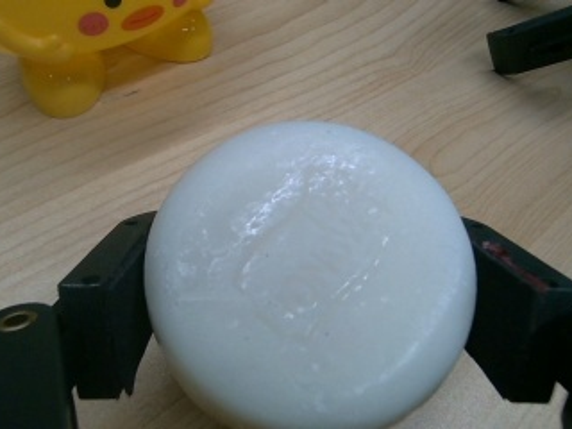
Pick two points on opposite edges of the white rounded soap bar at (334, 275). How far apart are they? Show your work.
Real size ~ 6.2 cm
Endpoints: (145, 275), (474, 275)
Size in pixels = 474 - 145 = 329 px
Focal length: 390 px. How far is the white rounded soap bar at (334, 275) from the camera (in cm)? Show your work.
Distance = focal length * real size / size in pixels = 390 * 6.2 / 329 = 7.3 cm
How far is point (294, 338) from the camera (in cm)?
6.6
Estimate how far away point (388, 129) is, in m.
0.176
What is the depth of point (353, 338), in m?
0.066
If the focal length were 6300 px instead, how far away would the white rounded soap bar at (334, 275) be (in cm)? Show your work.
Distance = focal length * real size / size in pixels = 6300 * 6.2 / 329 = 118.7 cm
